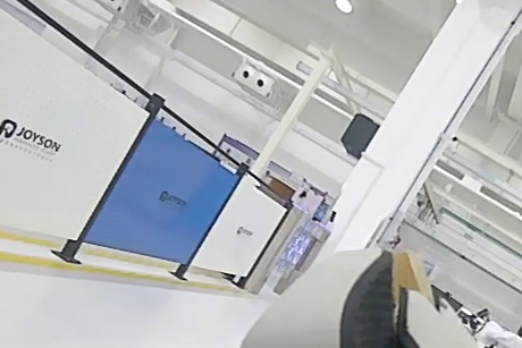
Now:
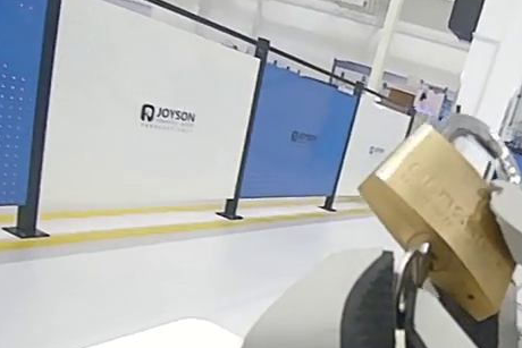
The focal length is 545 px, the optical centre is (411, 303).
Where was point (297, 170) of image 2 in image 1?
[156, 230]
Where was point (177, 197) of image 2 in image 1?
[12, 224]
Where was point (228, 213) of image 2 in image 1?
[66, 255]
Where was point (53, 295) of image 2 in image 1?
out of view
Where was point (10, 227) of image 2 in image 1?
out of view
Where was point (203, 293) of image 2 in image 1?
[9, 334]
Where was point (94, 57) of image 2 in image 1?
out of view
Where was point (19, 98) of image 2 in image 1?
out of view
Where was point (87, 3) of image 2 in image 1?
out of view
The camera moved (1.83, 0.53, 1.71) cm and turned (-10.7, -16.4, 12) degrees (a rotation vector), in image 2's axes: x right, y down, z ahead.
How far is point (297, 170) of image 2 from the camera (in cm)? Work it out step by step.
Same point in image 1: (156, 230)
Lens distortion: small
Corrected for the turn = (156, 230) rotated by (10.7, 16.4, -12) degrees = (303, 171)
Disparity in x = 303 - 297 = 6 px, too small to triangulate
Depth by eye ≈ 416.2 cm
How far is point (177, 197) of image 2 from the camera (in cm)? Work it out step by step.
Same point in image 1: (12, 224)
Lens distortion: too large to triangulate
Depth by eye ≈ 312.8 cm
